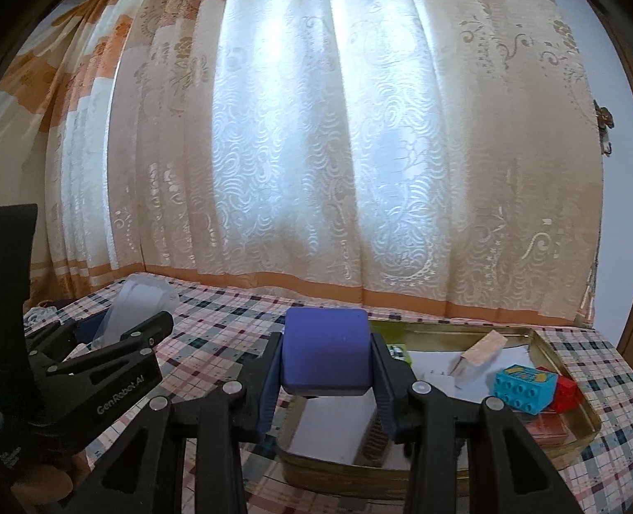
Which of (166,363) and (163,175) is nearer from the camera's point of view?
(166,363)

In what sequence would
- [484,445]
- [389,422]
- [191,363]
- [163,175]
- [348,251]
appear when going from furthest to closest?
[163,175]
[348,251]
[191,363]
[389,422]
[484,445]

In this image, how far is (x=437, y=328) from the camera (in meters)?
0.28

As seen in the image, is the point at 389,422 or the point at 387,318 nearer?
the point at 389,422

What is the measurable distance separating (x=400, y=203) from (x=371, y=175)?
2.47 inches

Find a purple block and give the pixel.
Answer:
(326, 348)

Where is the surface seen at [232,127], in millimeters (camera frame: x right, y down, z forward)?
(-155, -241, 406)

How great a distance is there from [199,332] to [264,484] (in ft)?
0.86

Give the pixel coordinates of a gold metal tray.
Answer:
(590, 414)

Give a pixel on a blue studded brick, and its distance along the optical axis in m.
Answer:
(524, 387), 0.153 m

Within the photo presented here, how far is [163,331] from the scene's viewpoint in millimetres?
148

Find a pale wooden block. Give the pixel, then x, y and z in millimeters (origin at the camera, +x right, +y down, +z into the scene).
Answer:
(483, 352), at (180, 101, 216)

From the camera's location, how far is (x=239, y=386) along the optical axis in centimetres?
7.2

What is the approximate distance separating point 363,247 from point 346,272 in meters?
0.05

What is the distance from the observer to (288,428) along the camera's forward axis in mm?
166

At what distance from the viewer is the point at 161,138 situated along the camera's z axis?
0.46 metres

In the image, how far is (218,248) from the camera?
495mm

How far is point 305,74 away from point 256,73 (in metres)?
0.12

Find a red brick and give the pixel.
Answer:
[567,394]

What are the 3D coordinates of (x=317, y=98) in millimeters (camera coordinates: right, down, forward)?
(-1, -251, 344)

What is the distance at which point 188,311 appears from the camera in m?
0.41

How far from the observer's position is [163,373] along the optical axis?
247 mm
